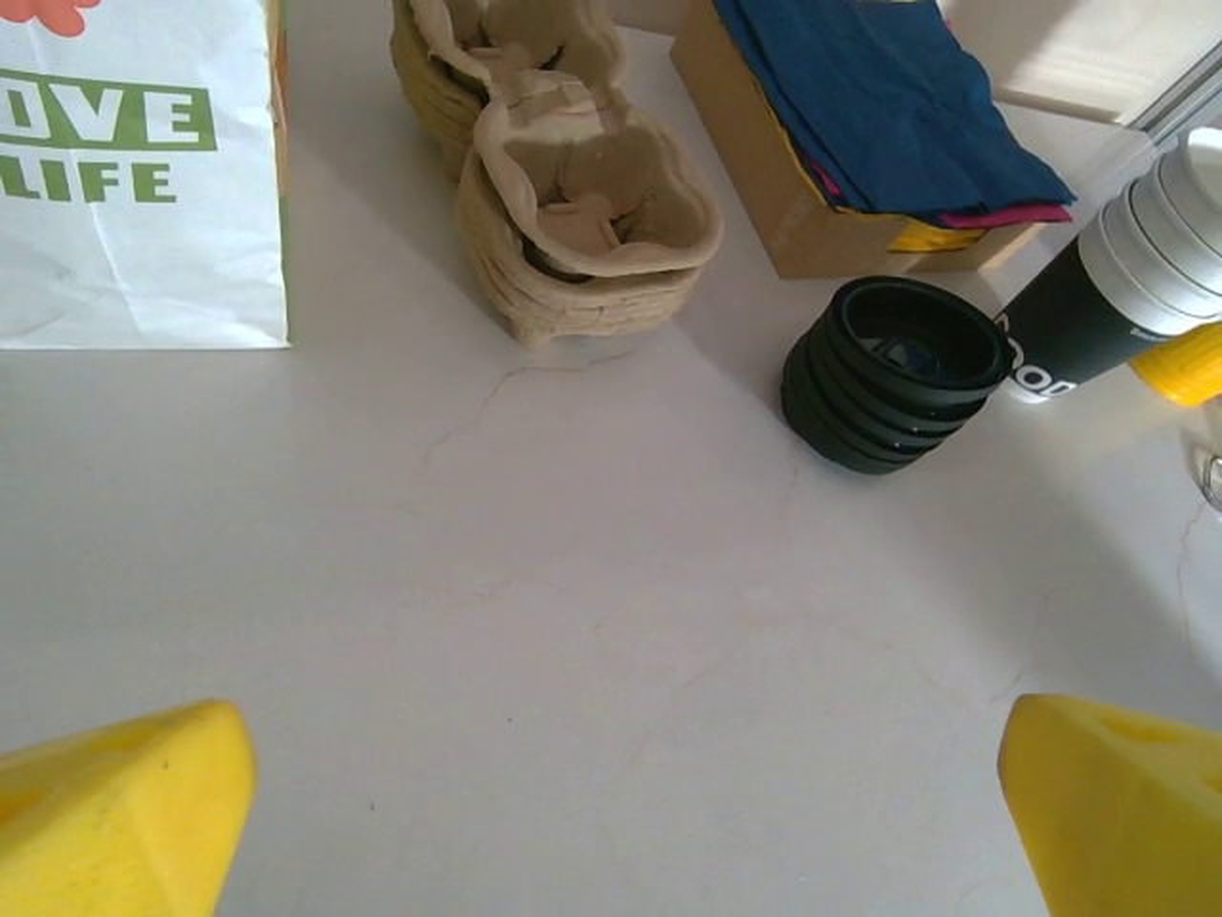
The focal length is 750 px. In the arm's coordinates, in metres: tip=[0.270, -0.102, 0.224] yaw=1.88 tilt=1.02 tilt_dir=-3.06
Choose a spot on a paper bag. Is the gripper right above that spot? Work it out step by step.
Paper bag: pixel (138, 123)
Spot straight below the gripper: (420, 840)
Gap right in the image ≈ -0.118 m
Gap up in the image ≈ 0.176 m
Image right, in the arm's axes = (cos(yaw), sin(yaw)) = (cos(1.88), sin(1.88)) = (-0.304, 0.953)
Image up, in the arm's axes = (-sin(yaw), cos(yaw)) = (-0.953, -0.304)
Move = gap right × image right + gap up × image up = -0.118 × (-0.304, 0.953) + 0.176 × (-0.953, -0.304) = (-0.132, -0.166) m
Goal = tip + move = (0.270, -0.102) + (-0.132, -0.166) = (0.138, -0.268) m
Length of the move = √((-0.132)² + (-0.166)²) = 0.212 m
Lined up (within 0.02 m)? 0.212 ≥ 0.02, so no
